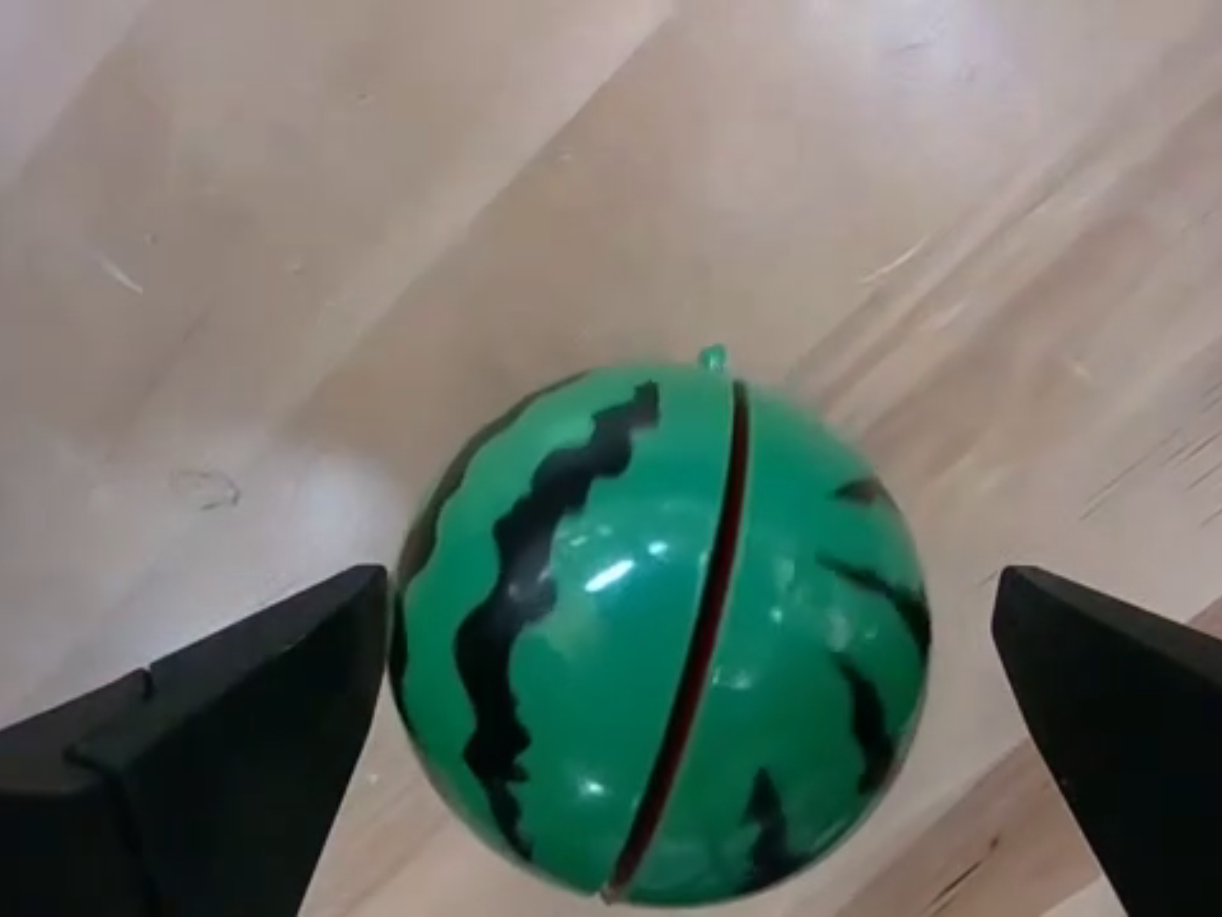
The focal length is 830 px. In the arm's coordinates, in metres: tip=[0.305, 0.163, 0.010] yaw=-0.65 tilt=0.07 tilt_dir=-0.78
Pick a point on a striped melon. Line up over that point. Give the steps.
Striped melon: pixel (663, 635)
Going straight down, the gripper lands at: (713, 611)
Offset right in the picture ≈ -0.009 m
Offset up in the picture ≈ 0.011 m (measured parallel to the ground, though from here the point appears below the landing spot)
Picture right, in the arm's axes = (cos(yaw), sin(yaw)) = (cos(-0.65), sin(-0.65)) = (0.796, -0.605)
Picture up, in the arm's axes = (-sin(yaw), cos(yaw)) = (0.605, 0.796)
Move = offset right × picture right + offset up × picture up = -0.009 × (0.796, -0.605) + 0.011 × (0.605, 0.796) = (-0.001, 0.014) m
Target = tip + move = (0.305, 0.163) + (-0.001, 0.014) = (0.304, 0.177) m
Length of the move = √((-0.001)² + 0.014²) = 0.014 m
Already lined up (within 0.02 m)? 0.014 < 0.02, so yes
